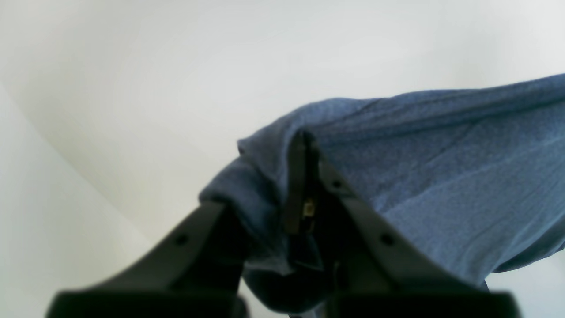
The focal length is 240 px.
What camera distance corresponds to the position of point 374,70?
1.772 ft

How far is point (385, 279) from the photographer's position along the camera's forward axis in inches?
2.13

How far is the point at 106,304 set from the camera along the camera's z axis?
4.0 cm

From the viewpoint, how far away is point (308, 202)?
98 mm

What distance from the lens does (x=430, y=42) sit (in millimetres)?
521

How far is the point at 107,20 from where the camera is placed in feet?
1.367

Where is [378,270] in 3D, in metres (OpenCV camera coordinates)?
(0.022, 0.026, 0.056)

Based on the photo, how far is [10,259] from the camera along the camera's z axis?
0.451m

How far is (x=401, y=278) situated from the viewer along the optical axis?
53mm

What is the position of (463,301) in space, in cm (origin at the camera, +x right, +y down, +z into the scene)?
(3.0, 2.4, 4.0)

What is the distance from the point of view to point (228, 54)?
1.570ft

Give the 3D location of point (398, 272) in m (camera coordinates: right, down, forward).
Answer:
(0.026, 0.025, 0.055)
